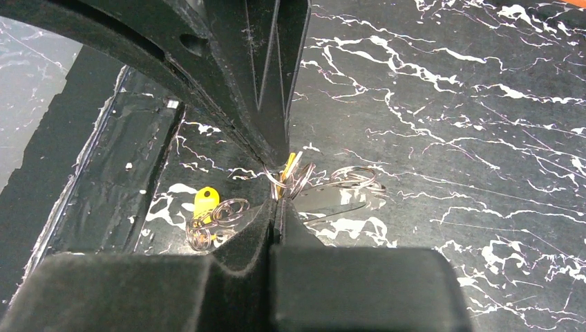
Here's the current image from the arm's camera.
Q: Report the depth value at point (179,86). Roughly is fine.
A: 0.11 metres.
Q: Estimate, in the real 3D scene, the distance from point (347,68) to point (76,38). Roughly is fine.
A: 0.28 metres.
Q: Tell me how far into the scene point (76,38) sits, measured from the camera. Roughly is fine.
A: 0.09 metres.
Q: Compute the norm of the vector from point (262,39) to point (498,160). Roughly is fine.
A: 0.30 metres.
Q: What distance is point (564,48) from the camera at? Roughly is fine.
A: 0.37 metres.
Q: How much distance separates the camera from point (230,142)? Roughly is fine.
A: 0.29 metres.
